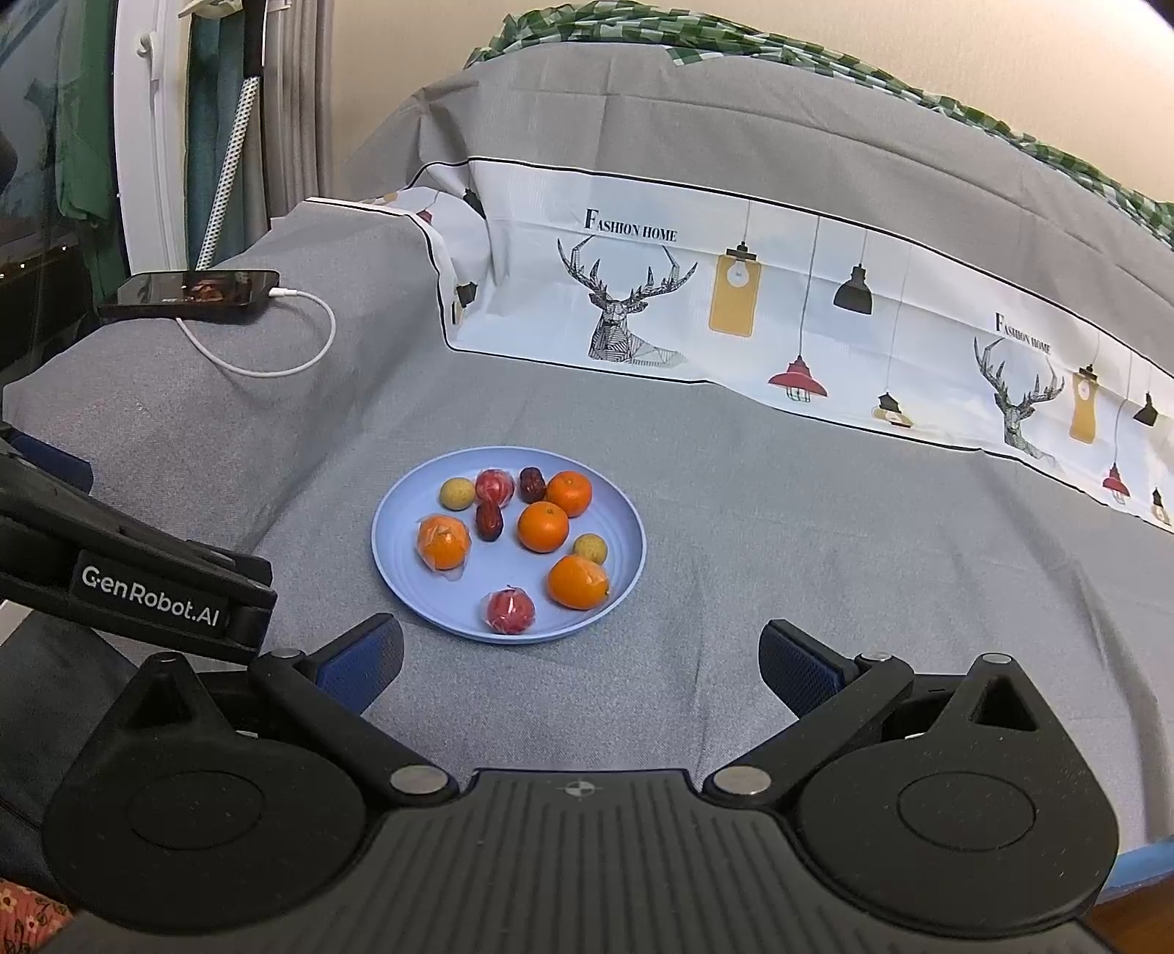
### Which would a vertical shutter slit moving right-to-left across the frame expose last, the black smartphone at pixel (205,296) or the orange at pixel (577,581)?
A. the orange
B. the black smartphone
B. the black smartphone

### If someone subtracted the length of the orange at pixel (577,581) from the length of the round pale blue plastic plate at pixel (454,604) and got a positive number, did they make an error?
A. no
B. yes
A. no

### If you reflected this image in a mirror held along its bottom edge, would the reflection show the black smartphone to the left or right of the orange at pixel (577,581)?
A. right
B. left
B. left

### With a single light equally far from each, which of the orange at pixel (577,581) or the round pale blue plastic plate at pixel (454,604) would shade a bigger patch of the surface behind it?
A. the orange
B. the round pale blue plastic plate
B. the round pale blue plastic plate

